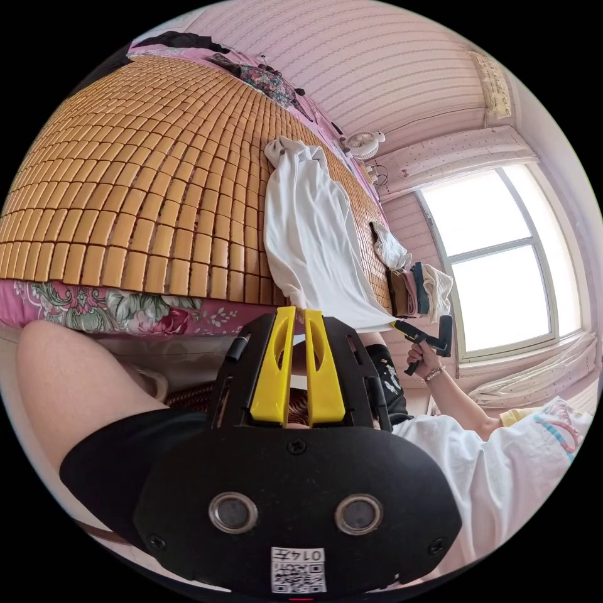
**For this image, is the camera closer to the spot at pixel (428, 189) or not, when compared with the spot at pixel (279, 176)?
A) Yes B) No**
B

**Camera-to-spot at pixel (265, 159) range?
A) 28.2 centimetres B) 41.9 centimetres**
A

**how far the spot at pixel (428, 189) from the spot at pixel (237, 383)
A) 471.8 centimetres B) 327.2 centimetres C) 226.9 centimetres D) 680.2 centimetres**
C

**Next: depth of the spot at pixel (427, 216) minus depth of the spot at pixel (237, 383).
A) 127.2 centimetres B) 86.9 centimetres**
A

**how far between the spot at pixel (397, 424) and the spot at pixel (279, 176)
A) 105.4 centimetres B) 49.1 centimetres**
B

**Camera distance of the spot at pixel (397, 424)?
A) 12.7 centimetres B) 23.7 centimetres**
B

